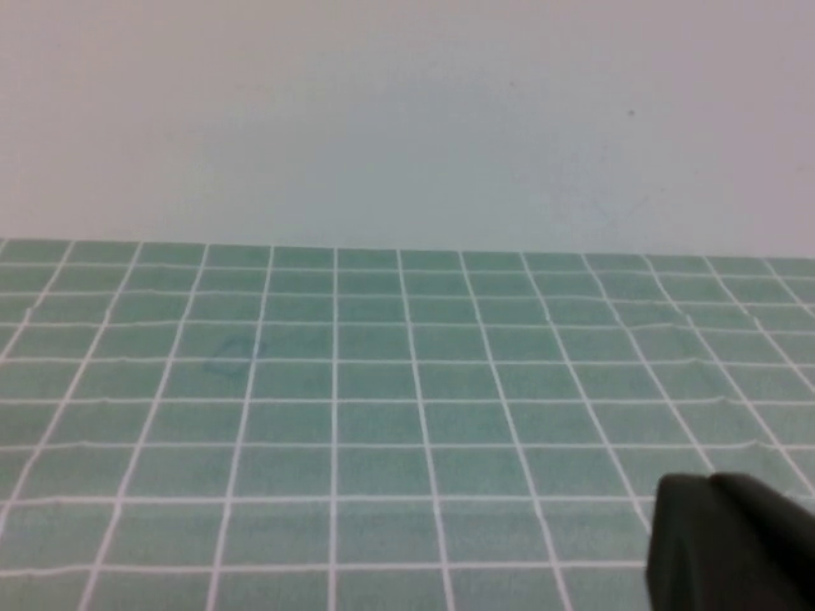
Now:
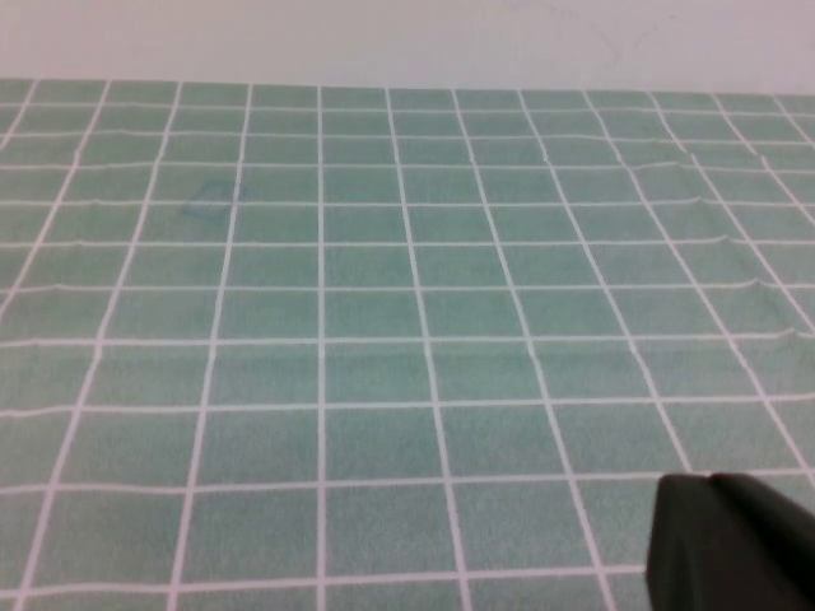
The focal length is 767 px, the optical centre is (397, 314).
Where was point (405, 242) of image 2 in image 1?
[415, 399]
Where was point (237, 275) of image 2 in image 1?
[253, 431]
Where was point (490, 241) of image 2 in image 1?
[497, 398]
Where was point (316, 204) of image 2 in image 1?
[330, 361]
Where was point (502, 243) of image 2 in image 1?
[508, 401]
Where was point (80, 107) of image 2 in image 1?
[113, 267]
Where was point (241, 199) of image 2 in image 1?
[260, 356]
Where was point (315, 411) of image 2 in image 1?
[325, 572]
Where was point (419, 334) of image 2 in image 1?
[428, 491]
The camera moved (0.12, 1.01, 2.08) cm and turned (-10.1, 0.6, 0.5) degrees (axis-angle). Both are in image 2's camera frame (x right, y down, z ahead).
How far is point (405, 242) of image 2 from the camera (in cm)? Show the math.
In image 1: (415, 399)
Lens distortion: small
With the camera's turn undone = (415, 399) rotated by (10.1, -0.6, -0.5) degrees = (407, 263)
Disparity in y = 263 - 242 = 21 px
Pixels from centre = 263 - 314 = -51 px
Depth = (focal length · move down - pixels from centre · move ahead) / disparity = (767 · 1.01 - (-51) · 2.08) / 21 = (774.67 - (-106.08)) / 21 = 880.75 / 21 = 41.9 cm
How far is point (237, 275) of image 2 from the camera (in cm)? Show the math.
In image 1: (253, 431)
Lens distortion: small
With the camera's turn undone = (253, 431) rotated by (10.1, -0.6, -0.5) degrees = (247, 296)
Disparity in y = 296 - 275 = 21 px
Pixels from centre = 296 - 314 = -18 px
Depth = (focal length · move down - pixels from centre · move ahead) / disparity = (767 · 1.01 - (-18) · 2.08) / 21 = (774.67 - (-37.44)) / 21 = 812.11 / 21 = 38.7 cm
